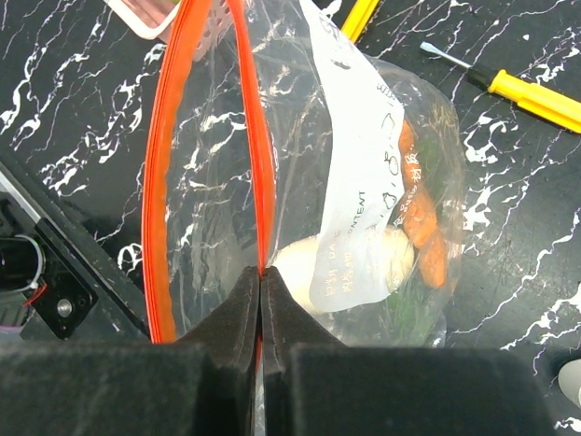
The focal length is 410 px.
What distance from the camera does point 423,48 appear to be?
35.9 cm

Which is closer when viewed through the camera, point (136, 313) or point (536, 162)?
point (536, 162)

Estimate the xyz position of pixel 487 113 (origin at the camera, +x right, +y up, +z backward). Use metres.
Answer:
(0.165, 0.088, -0.351)

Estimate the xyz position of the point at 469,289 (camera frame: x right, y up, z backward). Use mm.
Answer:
(150, -60, -347)

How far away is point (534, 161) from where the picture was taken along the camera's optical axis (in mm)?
340

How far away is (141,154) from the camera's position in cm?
43.5

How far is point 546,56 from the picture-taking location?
0.34 metres

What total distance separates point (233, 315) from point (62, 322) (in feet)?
1.44

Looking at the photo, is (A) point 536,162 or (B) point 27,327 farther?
(B) point 27,327

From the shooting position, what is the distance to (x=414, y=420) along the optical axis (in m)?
0.03

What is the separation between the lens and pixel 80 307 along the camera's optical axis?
440 mm

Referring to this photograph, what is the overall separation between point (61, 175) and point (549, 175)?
49.7cm

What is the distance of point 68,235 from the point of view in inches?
17.94

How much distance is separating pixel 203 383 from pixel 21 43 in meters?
0.61

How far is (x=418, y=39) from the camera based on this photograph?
36.8 centimetres

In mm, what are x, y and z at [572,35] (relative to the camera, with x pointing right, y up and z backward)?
(225, 147, -338)

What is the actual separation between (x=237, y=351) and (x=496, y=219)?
32.6 cm

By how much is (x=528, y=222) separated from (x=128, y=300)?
0.39m

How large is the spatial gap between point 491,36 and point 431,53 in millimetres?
49

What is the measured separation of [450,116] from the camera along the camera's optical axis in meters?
0.35

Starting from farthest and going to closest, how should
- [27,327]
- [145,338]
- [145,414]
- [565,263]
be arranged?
1. [27,327]
2. [145,338]
3. [565,263]
4. [145,414]

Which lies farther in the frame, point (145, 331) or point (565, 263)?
point (145, 331)

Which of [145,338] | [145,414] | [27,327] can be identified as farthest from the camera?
[27,327]
